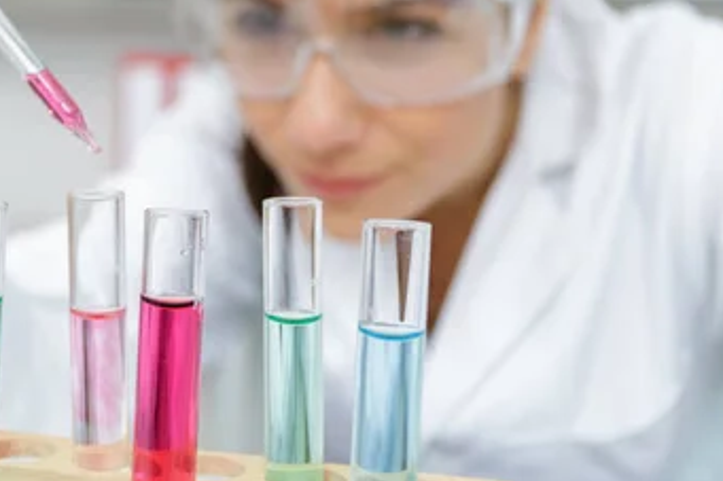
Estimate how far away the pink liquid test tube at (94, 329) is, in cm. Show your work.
Edge pixels: (96, 190), (99, 469)
Real size ≈ 9.5 cm
Size in pixels = √((99 - 96)² + (469 - 190)²) = 279 px
Focal length ≈ 1190 px
Depth = focal length · real size / size in pixels = 1190 · 9.5 / 279 = 40.5 cm
